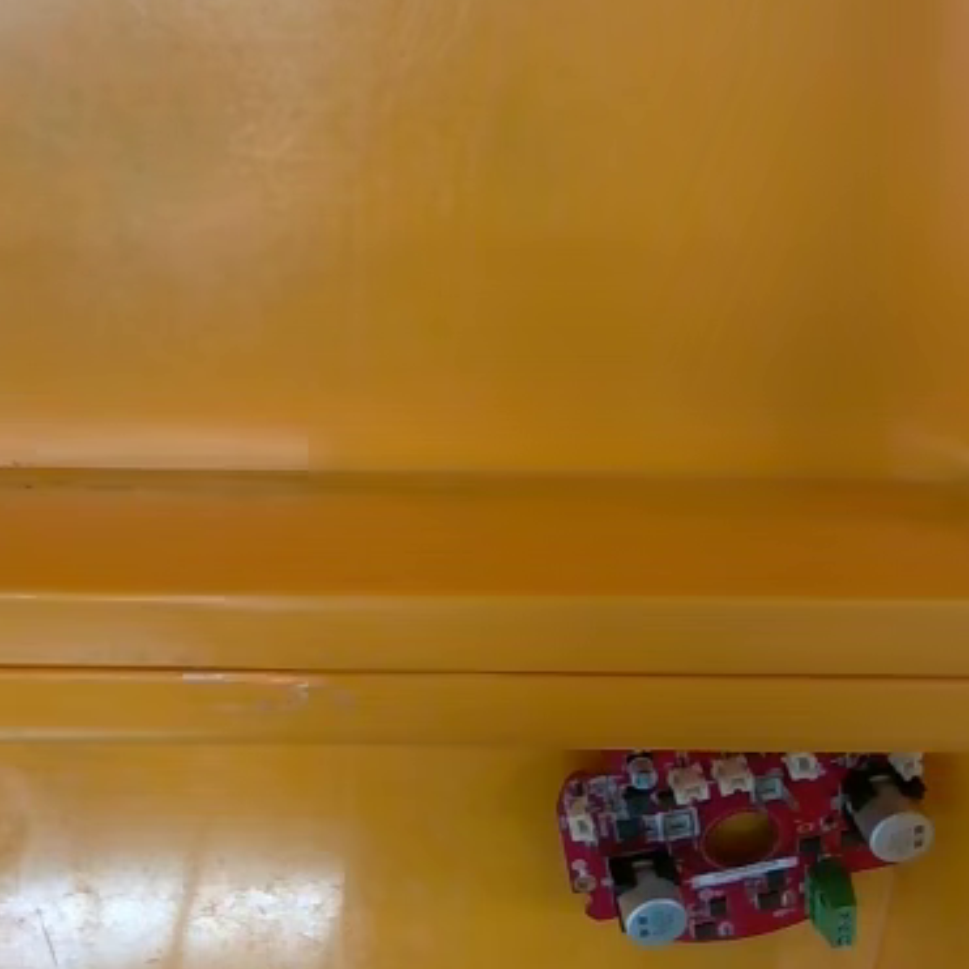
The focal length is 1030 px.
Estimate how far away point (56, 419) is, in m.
0.237
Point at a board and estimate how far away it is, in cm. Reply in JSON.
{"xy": [732, 847], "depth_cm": 26.7}
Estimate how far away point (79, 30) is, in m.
0.211
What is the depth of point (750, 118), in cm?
21.8
